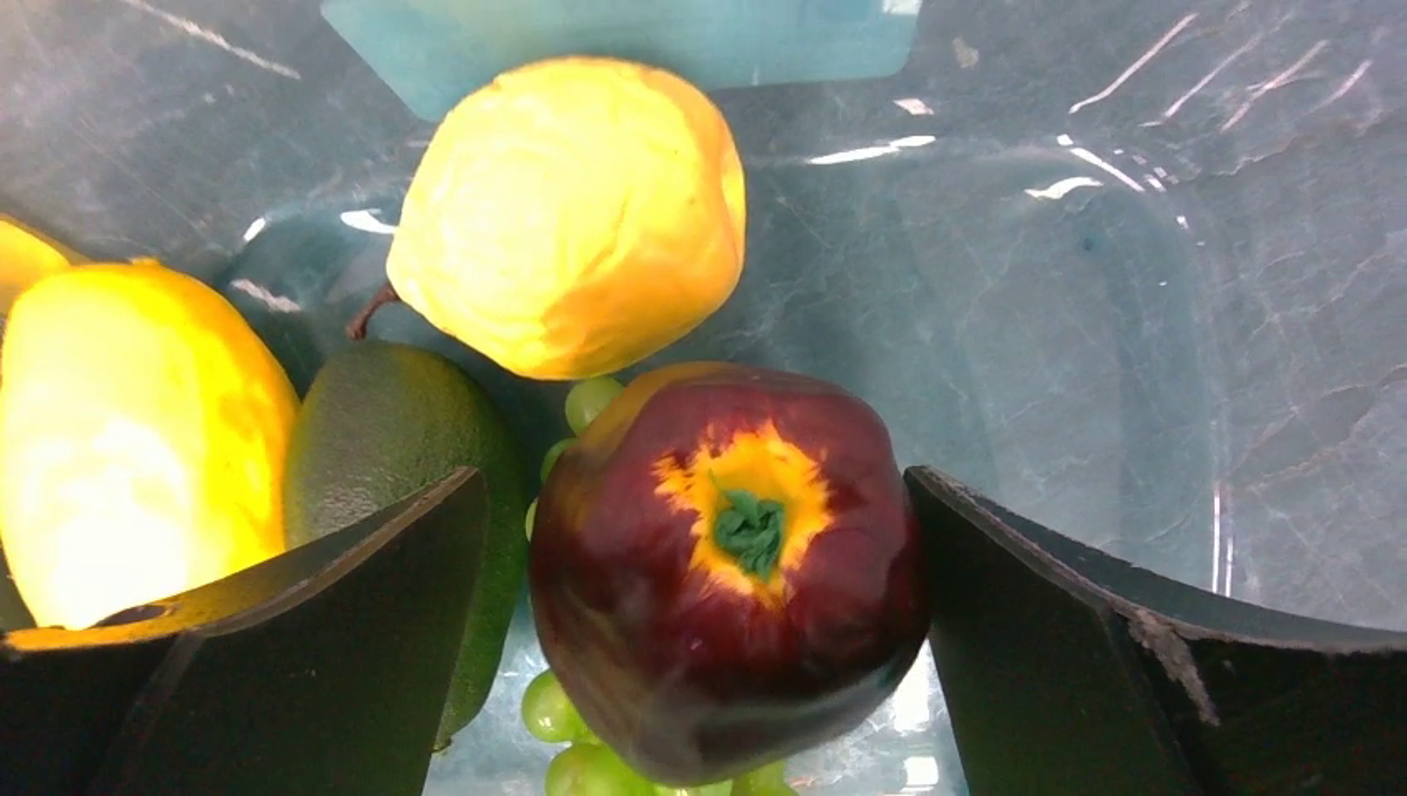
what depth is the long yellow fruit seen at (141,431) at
The depth is 15.9 cm.

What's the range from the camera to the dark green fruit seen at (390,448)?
That's 16.1 cm.

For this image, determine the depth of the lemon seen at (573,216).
The depth is 14.1 cm.

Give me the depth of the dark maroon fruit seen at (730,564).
It's about 10.0 cm away.

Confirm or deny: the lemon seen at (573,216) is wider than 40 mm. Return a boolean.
true

